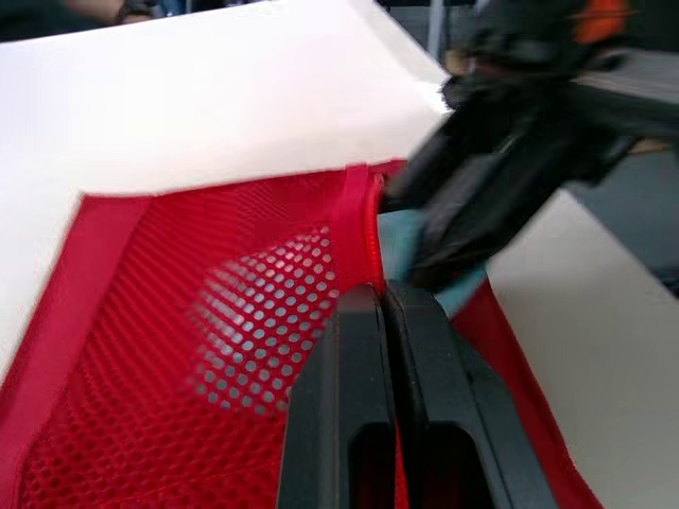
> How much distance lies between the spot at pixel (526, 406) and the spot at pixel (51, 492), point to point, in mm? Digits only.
144
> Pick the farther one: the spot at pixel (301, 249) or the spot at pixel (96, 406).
spot at pixel (301, 249)
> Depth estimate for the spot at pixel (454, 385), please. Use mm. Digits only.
61
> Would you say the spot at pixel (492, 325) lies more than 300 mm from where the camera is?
no
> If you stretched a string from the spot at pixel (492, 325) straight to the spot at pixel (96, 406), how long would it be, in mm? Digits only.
140
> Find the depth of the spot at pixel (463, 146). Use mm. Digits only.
143
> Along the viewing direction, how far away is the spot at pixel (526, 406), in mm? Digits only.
135
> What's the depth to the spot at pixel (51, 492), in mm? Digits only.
114
